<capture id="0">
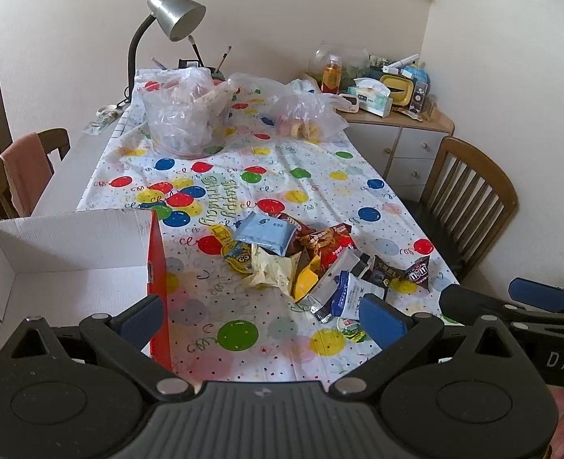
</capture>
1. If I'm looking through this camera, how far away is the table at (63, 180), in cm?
55.0
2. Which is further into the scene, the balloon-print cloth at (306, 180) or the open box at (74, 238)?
balloon-print cloth
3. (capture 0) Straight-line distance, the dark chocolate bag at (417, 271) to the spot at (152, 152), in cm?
61.7
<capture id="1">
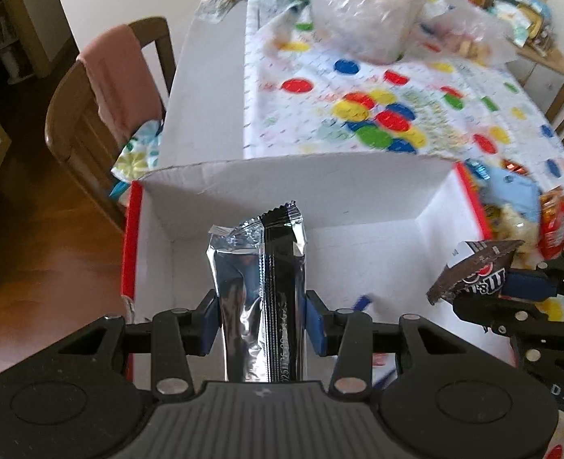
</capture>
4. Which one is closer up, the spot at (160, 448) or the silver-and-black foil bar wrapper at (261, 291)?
spot at (160, 448)
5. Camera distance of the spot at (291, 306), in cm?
12.5
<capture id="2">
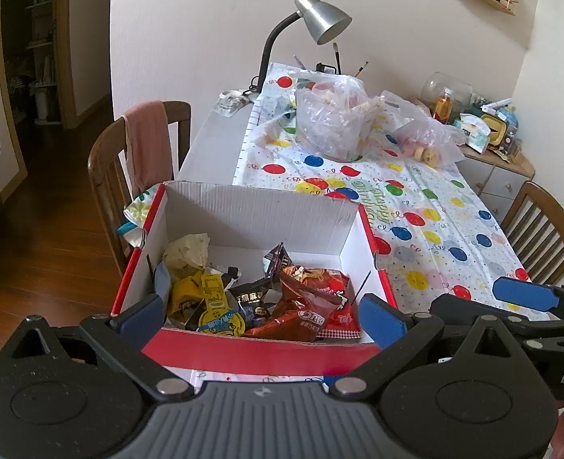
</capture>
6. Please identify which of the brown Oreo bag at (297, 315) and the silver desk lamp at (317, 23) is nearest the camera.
brown Oreo bag
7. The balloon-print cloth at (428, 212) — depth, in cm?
62.8
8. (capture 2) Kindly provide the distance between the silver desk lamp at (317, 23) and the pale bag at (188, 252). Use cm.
72.3
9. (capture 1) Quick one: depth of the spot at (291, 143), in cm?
36.5
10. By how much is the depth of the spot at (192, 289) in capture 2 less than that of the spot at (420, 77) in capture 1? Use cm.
12.6
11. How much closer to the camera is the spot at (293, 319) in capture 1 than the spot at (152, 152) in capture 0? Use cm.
53.5
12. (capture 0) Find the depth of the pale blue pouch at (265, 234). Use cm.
42.9
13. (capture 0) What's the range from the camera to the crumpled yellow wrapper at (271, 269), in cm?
40.2
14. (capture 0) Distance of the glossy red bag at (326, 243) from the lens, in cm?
44.9
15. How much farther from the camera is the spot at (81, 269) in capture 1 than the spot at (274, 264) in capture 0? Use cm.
60.1
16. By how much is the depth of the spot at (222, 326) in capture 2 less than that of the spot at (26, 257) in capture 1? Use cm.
67.9
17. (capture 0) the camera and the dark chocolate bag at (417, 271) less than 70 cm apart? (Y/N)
Y
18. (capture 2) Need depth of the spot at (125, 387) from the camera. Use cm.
5.4
